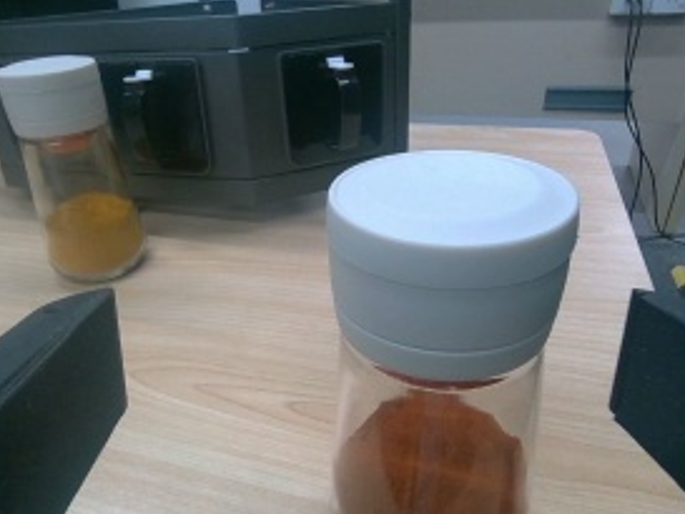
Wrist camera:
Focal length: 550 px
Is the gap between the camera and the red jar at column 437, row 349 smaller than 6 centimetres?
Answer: no
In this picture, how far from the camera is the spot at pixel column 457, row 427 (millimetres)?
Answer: 155 millimetres
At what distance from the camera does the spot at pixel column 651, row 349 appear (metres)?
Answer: 0.088 metres
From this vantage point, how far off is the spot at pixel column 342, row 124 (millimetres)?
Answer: 456 millimetres
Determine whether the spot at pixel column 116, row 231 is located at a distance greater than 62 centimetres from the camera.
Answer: no
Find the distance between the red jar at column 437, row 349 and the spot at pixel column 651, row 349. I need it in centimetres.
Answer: 5.9 centimetres
